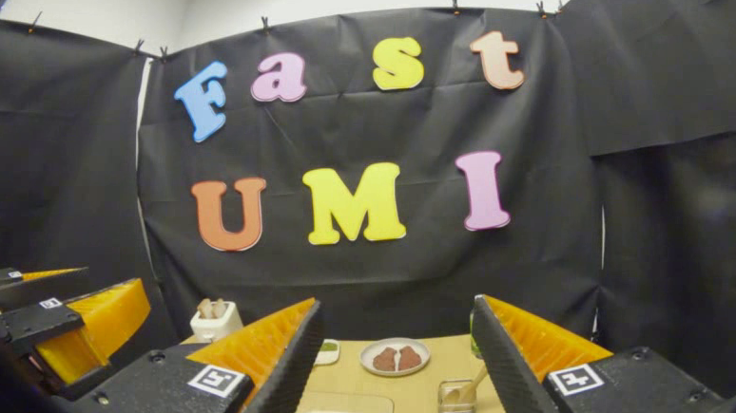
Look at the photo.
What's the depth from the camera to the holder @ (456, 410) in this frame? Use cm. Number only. 43.2
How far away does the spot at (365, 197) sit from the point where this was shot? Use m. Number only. 1.085
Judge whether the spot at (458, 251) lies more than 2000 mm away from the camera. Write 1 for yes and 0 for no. 0
